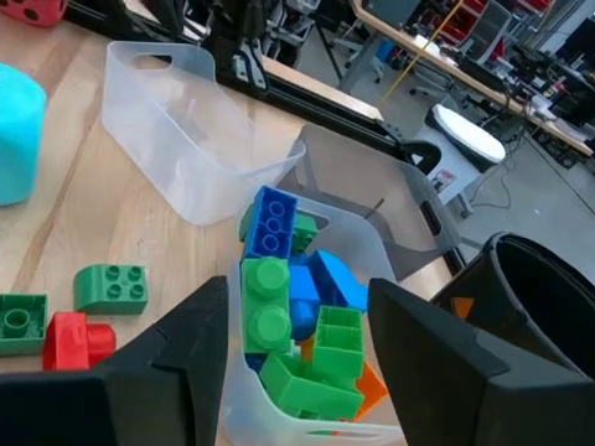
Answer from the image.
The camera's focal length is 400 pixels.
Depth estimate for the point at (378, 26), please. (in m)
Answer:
2.07 m, roughly.
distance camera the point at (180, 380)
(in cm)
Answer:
Close to 6 cm.
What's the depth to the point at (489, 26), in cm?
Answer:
Roughly 379 cm.
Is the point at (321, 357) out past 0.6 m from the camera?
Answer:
nope
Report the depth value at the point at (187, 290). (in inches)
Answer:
Estimated at 13 in.
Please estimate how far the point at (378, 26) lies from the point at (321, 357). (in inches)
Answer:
Straight line: 85 in.
